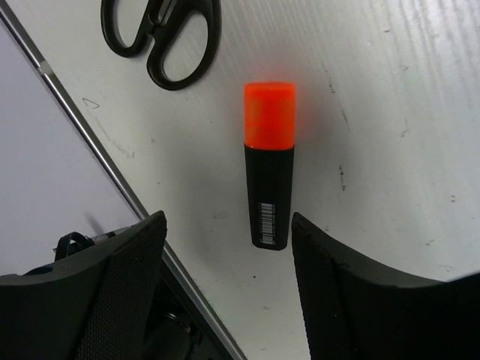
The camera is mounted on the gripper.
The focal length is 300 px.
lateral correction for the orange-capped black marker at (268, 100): right
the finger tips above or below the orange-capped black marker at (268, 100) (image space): below
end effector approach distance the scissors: 0.08 meters
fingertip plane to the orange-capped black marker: 0.04 meters
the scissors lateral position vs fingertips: 0.03 meters left
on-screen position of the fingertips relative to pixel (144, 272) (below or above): above
